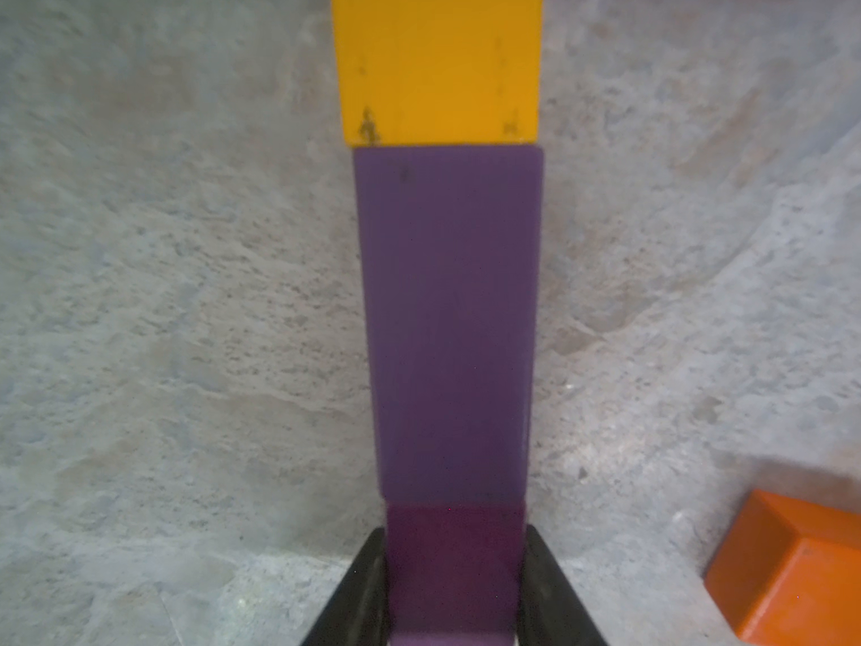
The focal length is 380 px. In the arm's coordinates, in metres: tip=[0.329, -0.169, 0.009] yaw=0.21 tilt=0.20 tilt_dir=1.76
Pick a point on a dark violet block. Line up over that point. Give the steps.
Dark violet block: pixel (454, 548)
Going straight down, the gripper lands at: (456, 538)
Gap right in the picture ≈ 0.000 m
Gap up in the picture ≈ 0.012 m, ignoring height (the point only appears below the landing spot because of the viewpoint)
Picture right, in the arm's axes = (cos(yaw), sin(yaw)) = (cos(0.21), sin(0.21)) = (0.978, 0.208)
Picture up, in the arm's axes = (-sin(yaw), cos(yaw)) = (-0.208, 0.978)
Move = gap right · picture right + gap up · picture up = 0.000 · (0.978, 0.208) + 0.012 · (-0.208, 0.978) = (-0.002, 0.012) m
New position = tip + move = (0.329, -0.169) + (-0.002, 0.012) = (0.327, -0.157) m
Length of the move = √((-0.002)² + 0.012²) = 0.012 m
Lined up before moving (within 0.02 m)? 0.012 < 0.02, so yes
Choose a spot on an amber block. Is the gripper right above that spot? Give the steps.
Amber block: pixel (820, 576)
Going straight down, the gripper lands at: (456, 538)
Gap right in the picture ≈ 0.078 m
Gap up in the picture ≈ 0.005 m, ignoring height (the point only appears below the landing spot because of the viewpoint)
Picture right, in the arm's axes = (cos(yaw), sin(yaw)) = (cos(0.21), sin(0.21)) = (0.978, 0.208)
Picture up, in the arm's axes = (-sin(yaw), cos(yaw)) = (-0.208, 0.978)
Move = gap right · picture right + gap up · picture up = 0.078 · (0.978, 0.208) + 0.005 · (-0.208, 0.978) = (0.075, 0.021) m
New position = tip + move = (0.329, -0.169) + (0.075, 0.021) = (0.404, -0.148) m
Length of the move = √(0.075² + 0.021²) = 0.078 m
Lined up (within 0.02 m)? 0.078 ≥ 0.02, so no
